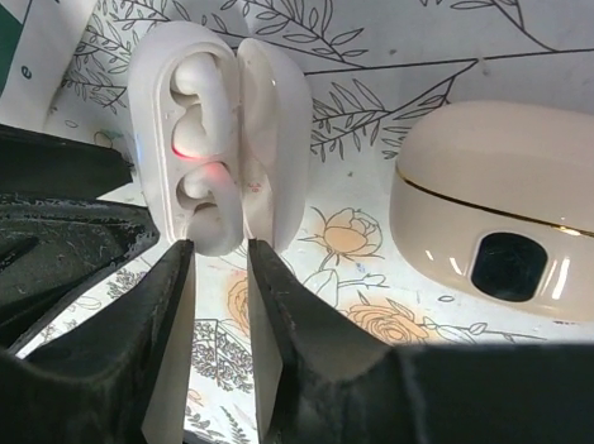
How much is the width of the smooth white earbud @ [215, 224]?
0.5 in

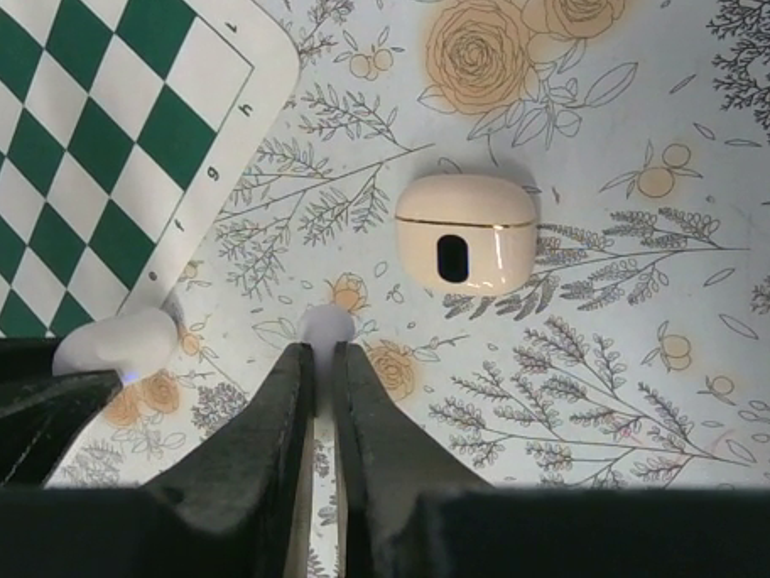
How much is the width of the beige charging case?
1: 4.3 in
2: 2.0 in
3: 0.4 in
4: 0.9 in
2: 2.0 in

